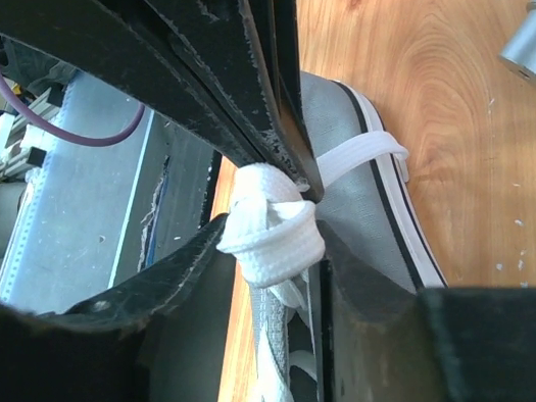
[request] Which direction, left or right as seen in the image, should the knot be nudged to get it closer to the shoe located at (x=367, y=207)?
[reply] right
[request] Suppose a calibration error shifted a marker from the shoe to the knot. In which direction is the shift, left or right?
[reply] left
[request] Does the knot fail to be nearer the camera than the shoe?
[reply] no
